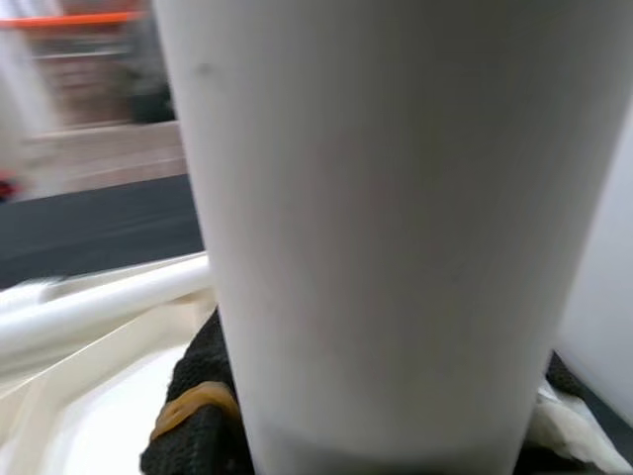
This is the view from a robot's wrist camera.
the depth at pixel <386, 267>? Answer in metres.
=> about 0.045 m
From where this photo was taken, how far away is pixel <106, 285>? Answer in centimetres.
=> about 31.2 cm
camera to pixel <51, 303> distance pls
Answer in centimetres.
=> about 30.2 cm
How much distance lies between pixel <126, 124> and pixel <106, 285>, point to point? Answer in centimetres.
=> about 73.8 cm
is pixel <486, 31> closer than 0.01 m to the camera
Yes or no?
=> no
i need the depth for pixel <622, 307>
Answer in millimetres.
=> about 272 mm
